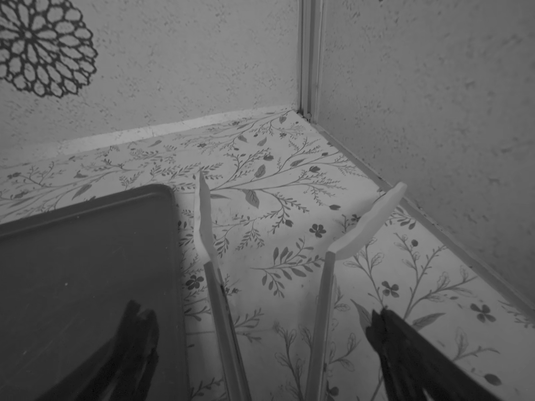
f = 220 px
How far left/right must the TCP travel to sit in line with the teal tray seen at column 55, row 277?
The lateral offset of the teal tray seen at column 55, row 277 from the gripper fingertips is 7.7 in to the left.
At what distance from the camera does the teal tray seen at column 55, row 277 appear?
Looking through the camera, the teal tray seen at column 55, row 277 is about 8.1 in away.
